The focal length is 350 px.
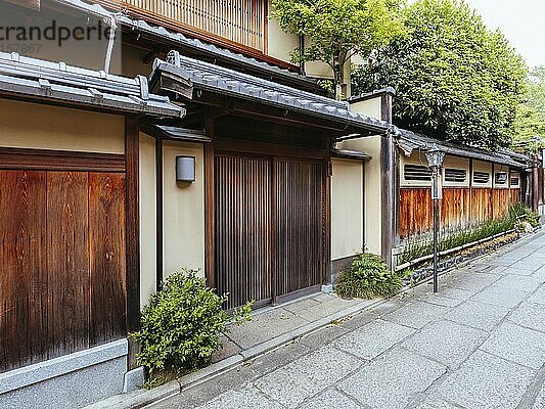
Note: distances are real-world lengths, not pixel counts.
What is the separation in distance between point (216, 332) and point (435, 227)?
204 inches

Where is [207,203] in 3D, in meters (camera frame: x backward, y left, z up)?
(-5.17, 0.96, 0.01)

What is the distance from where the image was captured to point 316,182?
6934 millimetres

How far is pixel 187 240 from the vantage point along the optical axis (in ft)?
16.3

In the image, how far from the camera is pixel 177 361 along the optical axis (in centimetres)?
394

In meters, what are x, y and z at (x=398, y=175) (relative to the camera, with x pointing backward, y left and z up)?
(-7.63, -2.74, 0.63)

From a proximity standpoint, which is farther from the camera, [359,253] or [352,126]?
[359,253]

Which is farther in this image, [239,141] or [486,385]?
[239,141]

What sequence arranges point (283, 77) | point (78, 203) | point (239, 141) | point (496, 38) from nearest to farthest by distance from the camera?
1. point (78, 203)
2. point (239, 141)
3. point (283, 77)
4. point (496, 38)

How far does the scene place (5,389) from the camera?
2.95 metres

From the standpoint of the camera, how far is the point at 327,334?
5196 mm

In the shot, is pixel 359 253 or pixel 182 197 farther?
pixel 359 253

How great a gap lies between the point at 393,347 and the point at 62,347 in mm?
3911

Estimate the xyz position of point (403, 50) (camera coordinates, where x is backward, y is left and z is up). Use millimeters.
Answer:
(-9860, -3678, 4325)

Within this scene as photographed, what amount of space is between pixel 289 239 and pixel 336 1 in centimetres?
506

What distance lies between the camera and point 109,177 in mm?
3524

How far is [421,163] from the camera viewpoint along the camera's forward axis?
8610 mm

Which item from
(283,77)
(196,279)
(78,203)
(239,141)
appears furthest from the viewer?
(283,77)

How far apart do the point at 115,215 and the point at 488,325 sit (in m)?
5.53

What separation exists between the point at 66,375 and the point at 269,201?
3826mm

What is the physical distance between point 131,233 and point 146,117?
1.27 meters

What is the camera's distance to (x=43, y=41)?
4.77 meters

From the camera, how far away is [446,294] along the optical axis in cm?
703
